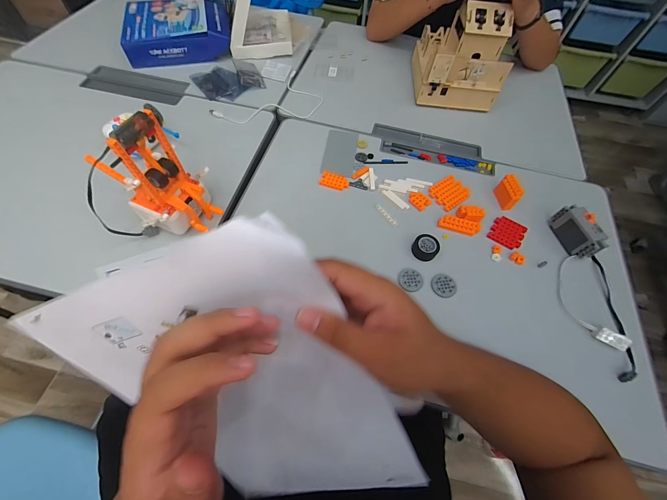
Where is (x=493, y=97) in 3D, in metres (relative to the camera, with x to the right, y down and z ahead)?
(0.374, -0.356, 0.678)

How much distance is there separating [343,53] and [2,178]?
878mm

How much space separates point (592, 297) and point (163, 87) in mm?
970

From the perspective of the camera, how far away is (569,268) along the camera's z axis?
48.7 centimetres

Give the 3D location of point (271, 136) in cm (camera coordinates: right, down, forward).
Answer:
(-13.3, -24.2, 61.8)

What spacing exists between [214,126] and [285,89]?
0.668 feet

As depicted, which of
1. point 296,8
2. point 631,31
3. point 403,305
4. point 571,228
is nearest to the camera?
point 403,305

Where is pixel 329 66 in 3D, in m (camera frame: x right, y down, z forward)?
(-0.011, -0.484, 0.763)

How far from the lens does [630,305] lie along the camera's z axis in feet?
1.51

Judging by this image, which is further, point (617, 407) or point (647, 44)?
point (647, 44)

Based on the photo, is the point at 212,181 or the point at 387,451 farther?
the point at 212,181

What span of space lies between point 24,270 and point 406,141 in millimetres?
993

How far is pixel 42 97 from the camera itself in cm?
63.1

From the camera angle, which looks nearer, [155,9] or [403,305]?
[403,305]

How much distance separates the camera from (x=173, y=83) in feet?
2.29

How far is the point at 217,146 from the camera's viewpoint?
1.956ft

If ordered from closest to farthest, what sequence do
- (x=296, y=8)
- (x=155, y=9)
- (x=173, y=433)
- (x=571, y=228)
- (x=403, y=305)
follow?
(x=173, y=433), (x=403, y=305), (x=571, y=228), (x=155, y=9), (x=296, y=8)

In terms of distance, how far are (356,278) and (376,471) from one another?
0.21 metres

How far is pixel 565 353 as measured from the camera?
1.451ft

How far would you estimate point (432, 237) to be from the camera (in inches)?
19.34

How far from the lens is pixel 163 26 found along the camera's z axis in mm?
704

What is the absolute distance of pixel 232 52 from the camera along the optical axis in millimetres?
740

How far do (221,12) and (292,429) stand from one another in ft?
3.34
